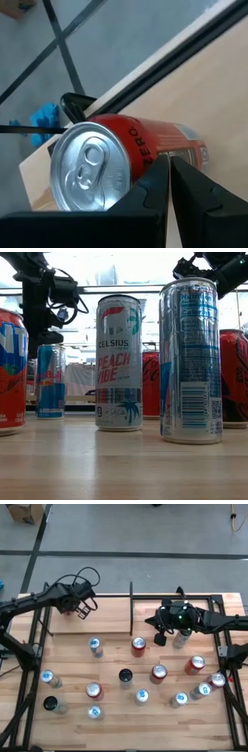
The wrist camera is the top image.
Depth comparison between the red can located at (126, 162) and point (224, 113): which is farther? point (224, 113)
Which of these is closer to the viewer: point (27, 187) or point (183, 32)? point (183, 32)
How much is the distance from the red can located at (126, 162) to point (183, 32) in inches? approx. 8.7 in
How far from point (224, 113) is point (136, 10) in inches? approx. 51.1 in
